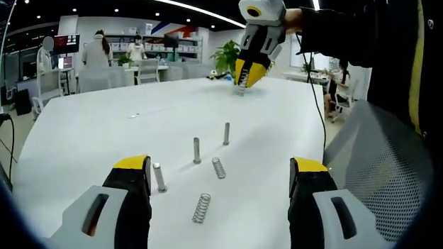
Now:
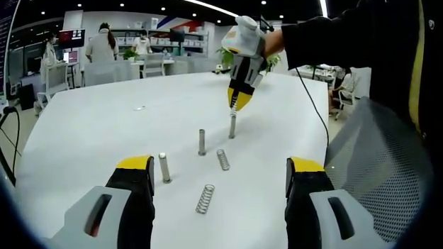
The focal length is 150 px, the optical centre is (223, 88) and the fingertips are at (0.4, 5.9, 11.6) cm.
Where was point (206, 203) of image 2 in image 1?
[203, 212]
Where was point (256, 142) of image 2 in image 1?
[252, 148]
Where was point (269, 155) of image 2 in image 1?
[266, 160]
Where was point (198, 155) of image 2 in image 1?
[193, 164]
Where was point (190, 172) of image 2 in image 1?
[185, 181]
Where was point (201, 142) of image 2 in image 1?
[196, 150]
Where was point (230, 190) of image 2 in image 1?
[227, 199]
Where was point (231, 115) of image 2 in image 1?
[225, 122]
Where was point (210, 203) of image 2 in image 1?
[206, 212]
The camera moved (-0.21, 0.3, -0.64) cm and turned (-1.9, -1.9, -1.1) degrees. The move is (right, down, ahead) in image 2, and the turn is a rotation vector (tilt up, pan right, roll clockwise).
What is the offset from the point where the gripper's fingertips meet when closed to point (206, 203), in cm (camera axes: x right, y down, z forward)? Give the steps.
Same point in image 1: (203, 212)
Lens distortion: too large to triangulate
Depth: about 17.2 cm
Right of the camera: about -2.5 cm
Down from the camera: about 16.7 cm
From the fingertips = (right, down, depth) - fingertips = (-2.5, 16.7, 17.2) - (0.4, 5.9, 11.6) = (-2.9, 10.8, 5.6) cm
Between the fingers? no
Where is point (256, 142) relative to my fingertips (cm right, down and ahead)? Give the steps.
Same point in image 1: (252, 148)
Lens distortion: small
Without the rotation = (252, 148) rotated by (1.9, 1.9, 1.1) degrees = (256, 143)
Disparity in y = 143 - 142 = 1 px, too small to triangulate
Depth: about 35.3 cm
Right of the camera: about 8.1 cm
Down from the camera: about 13.3 cm
From the fingertips = (right, down, depth) - fingertips = (8.1, 13.3, 35.3) - (0.4, 5.9, 11.6) = (7.7, 7.4, 23.7) cm
Between the fingers? no
